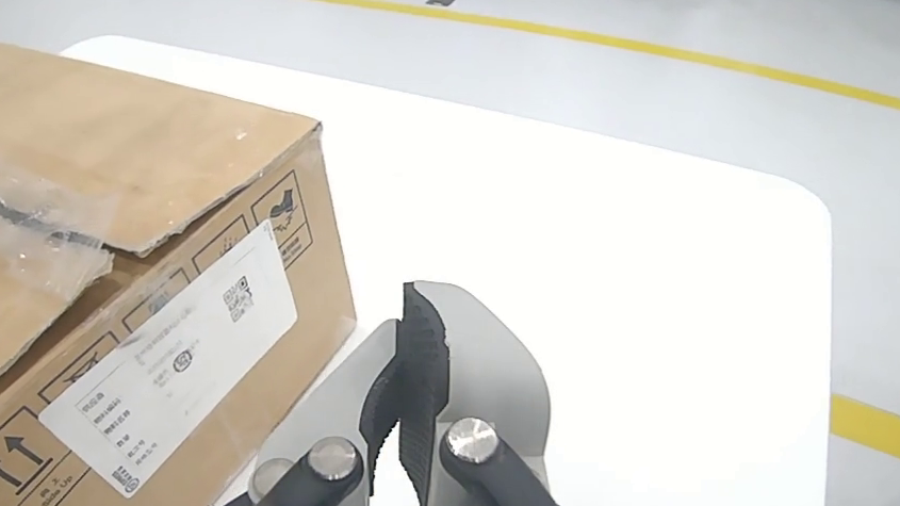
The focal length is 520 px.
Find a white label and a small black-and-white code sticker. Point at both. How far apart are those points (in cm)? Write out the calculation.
White label: pixel (127, 414), depth ≈ 21.9 cm
Small black-and-white code sticker: pixel (236, 297), depth ≈ 25.3 cm
Difference in the image plane ≈ 6.3 cm
Depth difference = 25.3 − 21.9 = 3.4 cm
Distance = √(difference in the image plane² + depth difference²) = √(6.3² + 3.4²) = 7.2 cm
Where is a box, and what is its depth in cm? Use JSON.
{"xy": [32, 231], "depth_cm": 20.9}
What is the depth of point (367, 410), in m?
0.104
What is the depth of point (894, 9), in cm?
218.4
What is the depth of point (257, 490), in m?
0.086
